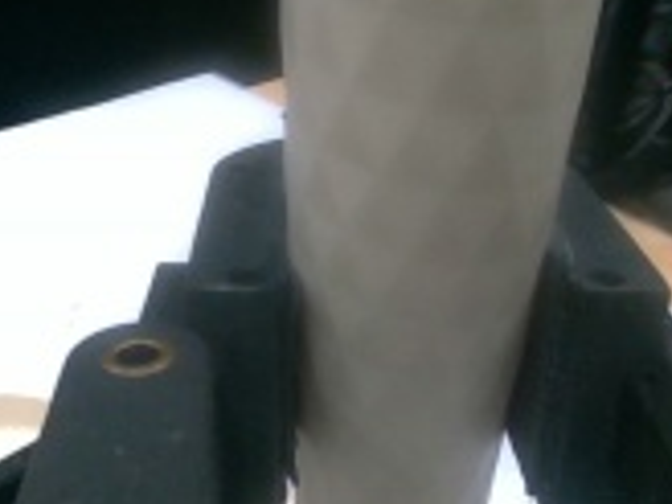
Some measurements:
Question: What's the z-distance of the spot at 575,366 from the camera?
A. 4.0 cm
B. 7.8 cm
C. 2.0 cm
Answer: B

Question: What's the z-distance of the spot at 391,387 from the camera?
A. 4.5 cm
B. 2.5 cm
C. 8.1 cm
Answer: C

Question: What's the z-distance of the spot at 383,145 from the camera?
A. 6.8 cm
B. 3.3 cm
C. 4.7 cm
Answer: A

